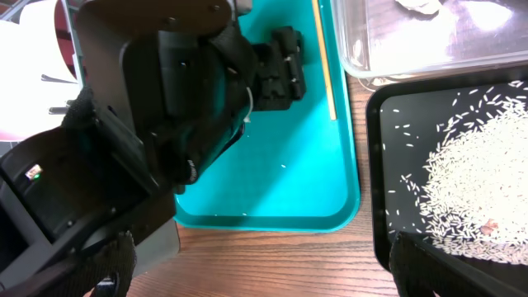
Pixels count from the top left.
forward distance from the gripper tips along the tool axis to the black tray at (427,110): 18.3 cm
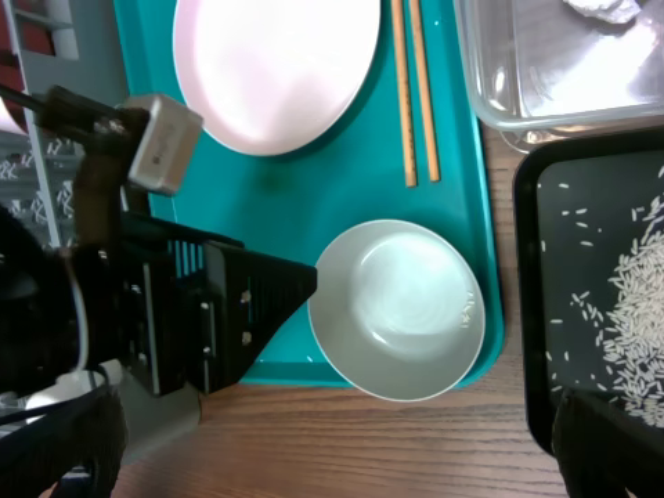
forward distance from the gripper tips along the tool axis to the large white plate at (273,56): 31.4 cm
